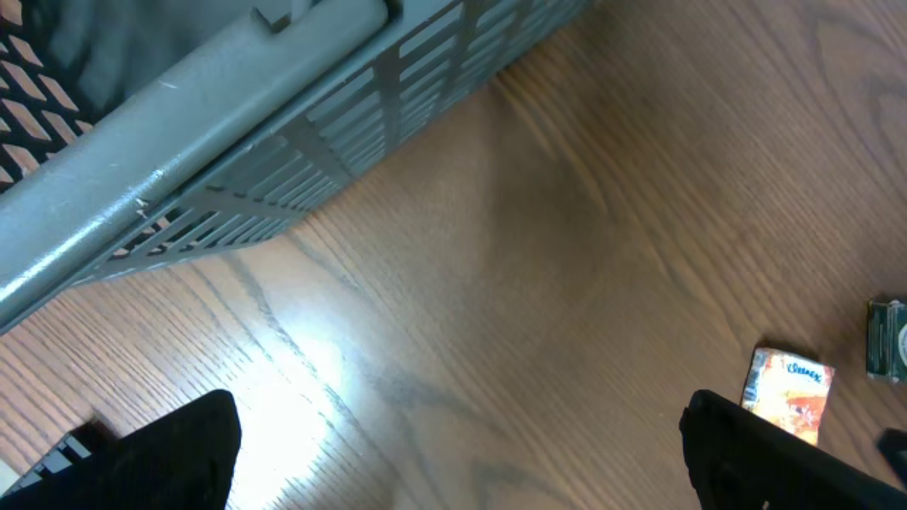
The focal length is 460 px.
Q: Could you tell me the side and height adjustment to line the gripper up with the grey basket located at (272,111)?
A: 4.8 centimetres left and 5.3 centimetres up.
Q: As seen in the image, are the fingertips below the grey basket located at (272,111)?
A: Yes.
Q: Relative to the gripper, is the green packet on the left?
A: no
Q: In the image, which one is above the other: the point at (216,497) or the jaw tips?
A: The jaw tips.
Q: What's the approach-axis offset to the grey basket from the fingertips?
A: About 5.5 centimetres.
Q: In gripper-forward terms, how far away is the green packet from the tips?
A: Approximately 24.1 centimetres.
